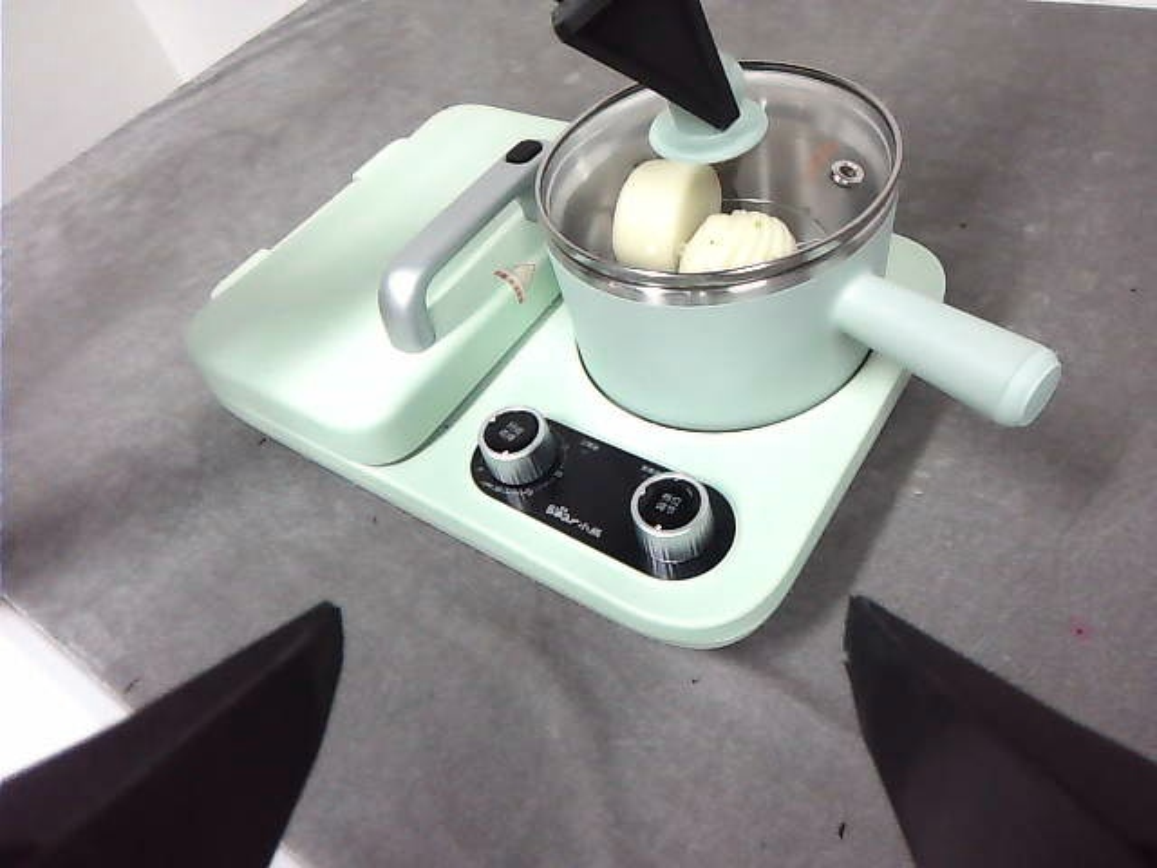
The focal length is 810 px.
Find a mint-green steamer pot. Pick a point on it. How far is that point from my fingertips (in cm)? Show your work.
Where the fingertips would meet: pixel (599, 627), depth ~ 12.3 cm
Mint-green steamer pot: pixel (742, 348), depth ~ 33.5 cm
Ahead = object depth - fingertip depth = 33.5 - 12.3 = 21.2 cm
Right of the fingertips ~ 6.0 cm
Down from the fingertips ~ -6.4 cm
Total distance = sqrt(ahead**2 + right**2 + down**2) = sqrt(21.2**2 + 6.0**2 + (-6.4)**2) = 22.9 cm
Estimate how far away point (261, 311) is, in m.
0.443
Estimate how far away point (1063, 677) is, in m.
0.334
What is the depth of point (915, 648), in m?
0.103
